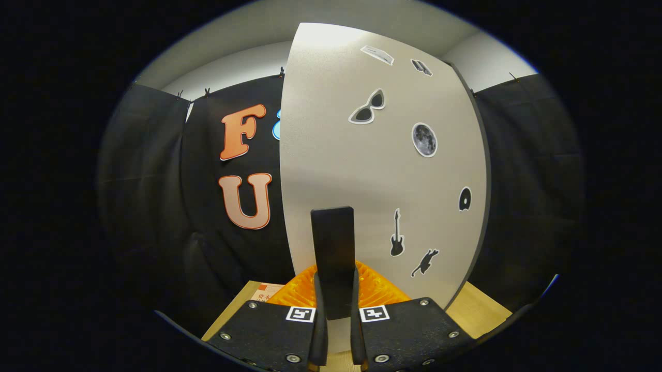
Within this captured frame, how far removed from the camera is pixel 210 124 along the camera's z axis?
0.696m

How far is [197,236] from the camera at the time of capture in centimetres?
68.1

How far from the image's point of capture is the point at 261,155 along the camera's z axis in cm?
71.4

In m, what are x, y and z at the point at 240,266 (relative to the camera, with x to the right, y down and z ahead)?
(-0.546, 0.483, 0.771)

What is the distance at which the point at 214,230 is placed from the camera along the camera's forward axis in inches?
29.35

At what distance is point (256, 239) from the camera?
2.473 feet

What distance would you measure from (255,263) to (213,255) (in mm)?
270

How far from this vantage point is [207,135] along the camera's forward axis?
0.699 metres

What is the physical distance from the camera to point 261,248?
0.757m

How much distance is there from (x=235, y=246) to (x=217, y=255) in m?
0.158

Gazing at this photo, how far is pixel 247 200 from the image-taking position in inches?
28.99

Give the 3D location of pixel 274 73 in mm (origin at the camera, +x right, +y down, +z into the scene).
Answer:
(-352, -786, 686)

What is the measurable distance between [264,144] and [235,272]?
2.745 feet

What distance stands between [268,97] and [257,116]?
0.131m
